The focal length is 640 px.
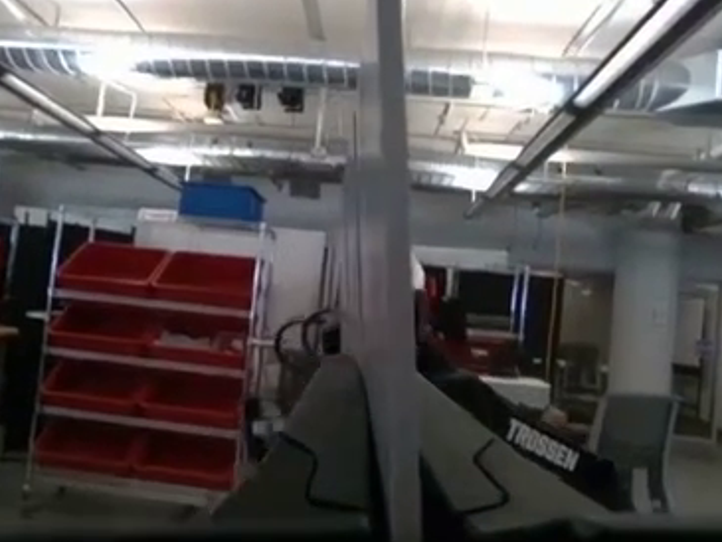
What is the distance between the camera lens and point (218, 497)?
3.328 metres

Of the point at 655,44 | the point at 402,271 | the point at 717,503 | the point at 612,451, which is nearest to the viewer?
the point at 402,271

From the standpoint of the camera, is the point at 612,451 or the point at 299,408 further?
the point at 612,451

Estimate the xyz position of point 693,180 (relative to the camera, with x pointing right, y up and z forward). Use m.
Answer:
(2.562, 0.699, 5.161)

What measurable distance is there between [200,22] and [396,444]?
14.169 feet

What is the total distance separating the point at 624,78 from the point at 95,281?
2.759m

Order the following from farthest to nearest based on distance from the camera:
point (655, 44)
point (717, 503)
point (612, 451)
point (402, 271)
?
point (717, 503) > point (612, 451) > point (655, 44) > point (402, 271)

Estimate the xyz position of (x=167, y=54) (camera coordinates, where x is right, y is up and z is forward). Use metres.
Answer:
(-1.196, 1.332, 3.839)

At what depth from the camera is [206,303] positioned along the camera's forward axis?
3.412 metres

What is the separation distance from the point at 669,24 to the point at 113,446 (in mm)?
3181

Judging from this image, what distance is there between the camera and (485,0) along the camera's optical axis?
355.3 cm

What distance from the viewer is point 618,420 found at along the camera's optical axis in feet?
10.062

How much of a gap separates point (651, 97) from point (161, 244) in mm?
3061

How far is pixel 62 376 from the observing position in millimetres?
3436

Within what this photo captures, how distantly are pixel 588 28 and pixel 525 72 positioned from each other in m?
0.410

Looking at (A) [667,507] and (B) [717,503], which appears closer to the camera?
(A) [667,507]

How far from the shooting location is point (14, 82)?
130.96 inches

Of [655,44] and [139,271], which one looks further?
[139,271]

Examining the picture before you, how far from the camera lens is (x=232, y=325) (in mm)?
3463

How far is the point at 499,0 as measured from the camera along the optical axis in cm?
354.6

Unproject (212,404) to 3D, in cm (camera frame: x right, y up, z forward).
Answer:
(-81.5, -72.9, 343.9)

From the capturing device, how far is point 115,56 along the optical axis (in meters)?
3.832

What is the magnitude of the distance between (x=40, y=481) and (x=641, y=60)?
348.3 cm
